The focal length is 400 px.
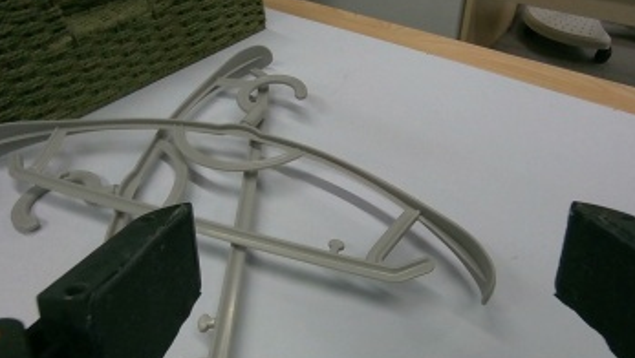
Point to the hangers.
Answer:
[247, 157]

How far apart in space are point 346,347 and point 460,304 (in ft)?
0.238

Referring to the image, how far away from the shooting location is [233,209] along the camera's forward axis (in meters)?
0.302

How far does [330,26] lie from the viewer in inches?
20.94

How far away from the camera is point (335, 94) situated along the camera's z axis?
0.410 meters

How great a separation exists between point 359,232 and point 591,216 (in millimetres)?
199

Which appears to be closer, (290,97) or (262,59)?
(290,97)

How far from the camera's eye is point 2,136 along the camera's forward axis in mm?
355

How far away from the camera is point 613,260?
0.074 metres

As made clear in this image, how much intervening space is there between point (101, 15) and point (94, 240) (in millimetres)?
226

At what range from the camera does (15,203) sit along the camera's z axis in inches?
12.64

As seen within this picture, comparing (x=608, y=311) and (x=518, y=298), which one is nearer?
(x=608, y=311)

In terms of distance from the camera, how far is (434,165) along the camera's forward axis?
32.0 centimetres

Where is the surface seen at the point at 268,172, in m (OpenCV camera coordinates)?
(-0.040, -0.005, 0.328)

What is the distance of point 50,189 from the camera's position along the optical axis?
0.317 meters

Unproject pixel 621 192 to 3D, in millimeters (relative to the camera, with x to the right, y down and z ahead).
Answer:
(227, 10, 281)

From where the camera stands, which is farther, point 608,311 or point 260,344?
point 260,344

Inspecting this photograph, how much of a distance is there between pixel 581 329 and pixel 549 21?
177.5 centimetres
